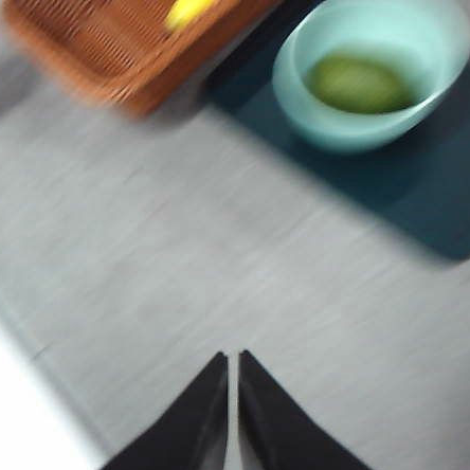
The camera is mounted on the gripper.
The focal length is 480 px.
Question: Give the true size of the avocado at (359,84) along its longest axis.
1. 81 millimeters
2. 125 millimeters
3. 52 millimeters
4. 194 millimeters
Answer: 1

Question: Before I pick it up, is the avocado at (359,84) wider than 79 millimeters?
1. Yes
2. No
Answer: 2

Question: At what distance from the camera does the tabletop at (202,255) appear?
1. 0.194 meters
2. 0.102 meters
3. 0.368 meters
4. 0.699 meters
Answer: 3

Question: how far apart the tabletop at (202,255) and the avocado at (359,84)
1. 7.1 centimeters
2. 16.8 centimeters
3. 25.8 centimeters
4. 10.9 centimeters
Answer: 2

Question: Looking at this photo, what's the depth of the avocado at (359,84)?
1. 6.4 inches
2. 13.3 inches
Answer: 2

